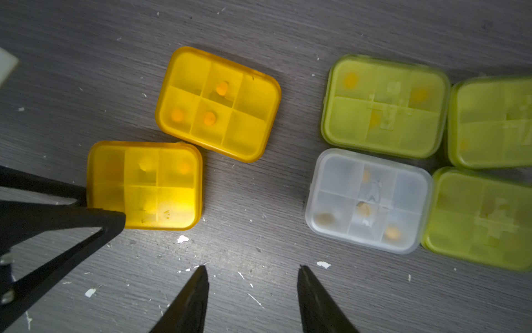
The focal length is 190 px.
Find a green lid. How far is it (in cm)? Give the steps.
Position in the image: (385, 102)
Edges: (325, 96), (445, 116)
Apparent span = sqrt((445 - 325)^2 + (116 - 96)^2) = 122 px
Physical span ≈ 9.3 cm
Distance = focal length * physical span / apparent span = 190 * 9.3 / 122 = 14.5 cm
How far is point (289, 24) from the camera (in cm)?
16.8
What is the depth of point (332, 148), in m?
0.17
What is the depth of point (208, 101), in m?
0.15
